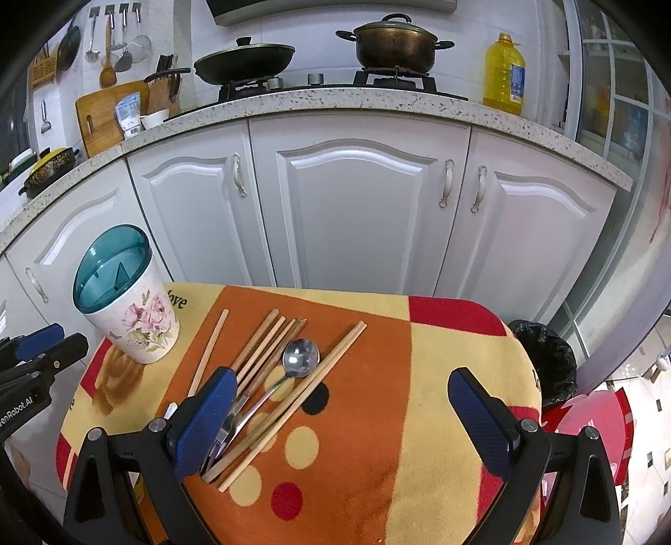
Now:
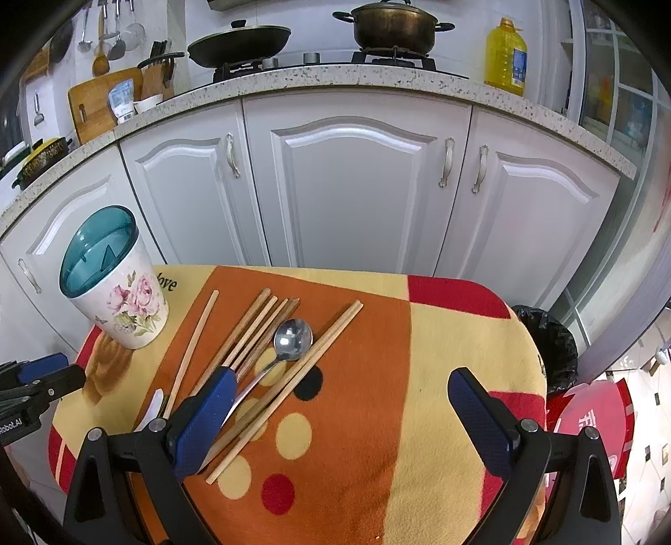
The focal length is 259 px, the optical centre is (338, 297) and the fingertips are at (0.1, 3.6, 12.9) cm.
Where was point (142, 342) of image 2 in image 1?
[154, 357]
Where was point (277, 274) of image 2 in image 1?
[285, 295]
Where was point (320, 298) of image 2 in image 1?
[326, 319]
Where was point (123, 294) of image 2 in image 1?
[138, 312]
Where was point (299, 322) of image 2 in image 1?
[307, 342]
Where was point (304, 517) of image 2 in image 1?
[311, 522]
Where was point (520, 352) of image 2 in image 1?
[516, 368]
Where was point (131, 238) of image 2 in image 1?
[145, 258]
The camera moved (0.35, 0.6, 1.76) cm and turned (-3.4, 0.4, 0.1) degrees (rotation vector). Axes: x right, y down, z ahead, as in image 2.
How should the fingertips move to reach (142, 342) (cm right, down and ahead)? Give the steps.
Same point in image 1: (154, 357)
Lens distortion: too large to triangulate
Estimated depth ≈ 24.5 cm
Right of the camera ≈ -23.7 cm
Down from the camera ≈ 5.4 cm
From the fingertips = (right, down, depth) − fingertips = (-23.7, 5.4, 24.5) − (0.1, 3.6, 12.9) = (-23.8, 1.8, 11.6) cm
Between the fingers? no
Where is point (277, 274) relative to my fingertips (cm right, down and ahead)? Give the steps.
Same point in image 1: (285, 295)
Lens distortion: small
Corrected for the turn = (285, 295) rotated by (3.4, -0.4, -0.1) degrees = (283, 280)
Disparity in x = 283 − 277 = 6 px, too small to triangulate
Estimated depth ≈ 32.6 cm
Right of the camera = (x − centre x) × depth / focal length = (277 − 338) × 32.6 / 259 = -7.7 cm
Down from the camera = (y − centre y) × depth / focal length = (274 − 297) × 32.6 / 259 = -2.9 cm
From the fingertips = (right, down, depth) − fingertips = (-7.7, -2.9, 32.6) − (0.1, 3.6, 12.9) = (-7.8, -6.5, 19.7) cm
Between the fingers? no
